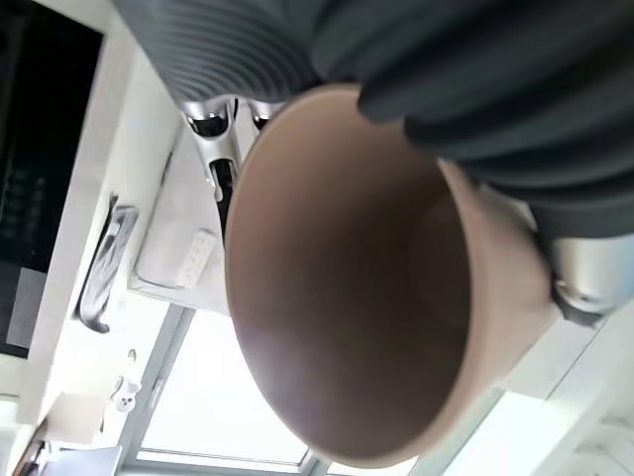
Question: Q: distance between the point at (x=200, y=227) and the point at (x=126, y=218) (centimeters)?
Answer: about 42.6 cm

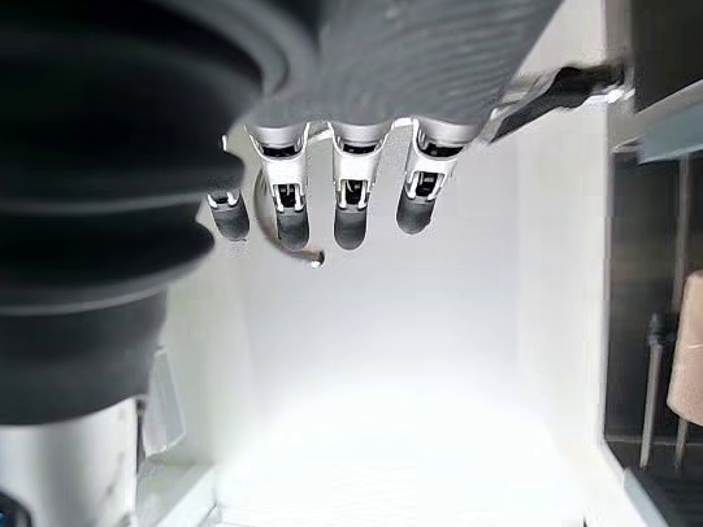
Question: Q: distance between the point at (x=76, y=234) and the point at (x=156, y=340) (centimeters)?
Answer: about 2.3 cm

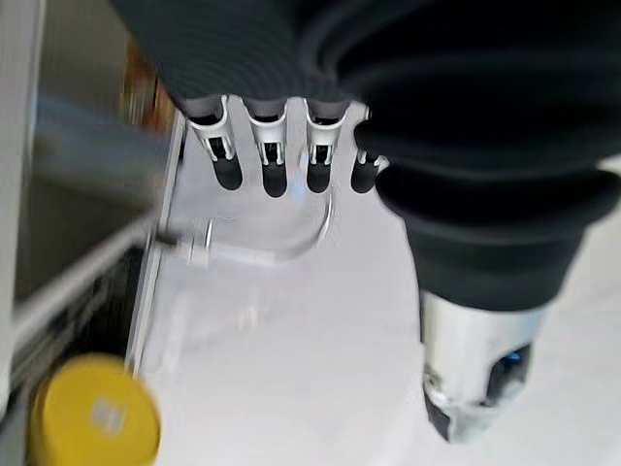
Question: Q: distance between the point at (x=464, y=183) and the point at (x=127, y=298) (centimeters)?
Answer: about 57.1 cm

